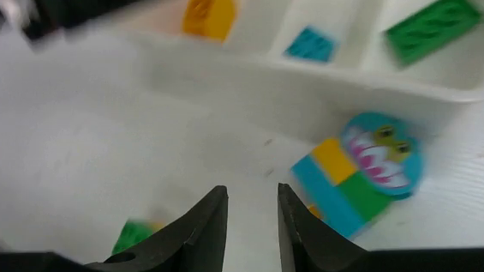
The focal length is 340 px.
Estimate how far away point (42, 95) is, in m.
0.441
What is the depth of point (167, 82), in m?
0.359
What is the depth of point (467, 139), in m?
0.235
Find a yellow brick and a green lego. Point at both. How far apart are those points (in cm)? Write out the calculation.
Yellow brick: pixel (327, 154), depth ≈ 23.9 cm
Green lego: pixel (449, 17), depth ≈ 24.7 cm
Offset across the image ≈ 13.6 cm
Depth offset = 24.7 - 23.9 = 0.8 cm
Distance = √(offset across the image² + depth offset²) = √(13.6² + 0.8²) = 13.6 cm
